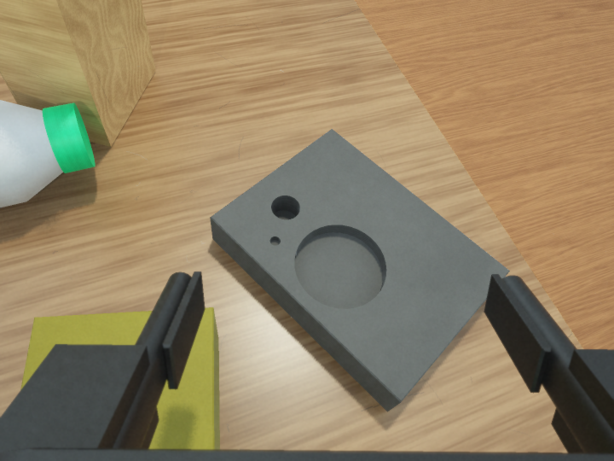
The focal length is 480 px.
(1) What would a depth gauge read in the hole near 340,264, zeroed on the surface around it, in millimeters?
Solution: 7
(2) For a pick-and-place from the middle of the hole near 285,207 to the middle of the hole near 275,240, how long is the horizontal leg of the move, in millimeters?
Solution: 18
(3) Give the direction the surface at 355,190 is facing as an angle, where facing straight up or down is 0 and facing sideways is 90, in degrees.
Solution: 0
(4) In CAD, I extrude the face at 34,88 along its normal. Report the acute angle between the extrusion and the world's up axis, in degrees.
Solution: 90
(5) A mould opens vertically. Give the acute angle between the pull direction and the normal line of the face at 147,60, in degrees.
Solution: 90
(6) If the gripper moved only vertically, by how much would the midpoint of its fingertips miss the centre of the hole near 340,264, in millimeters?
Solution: 46
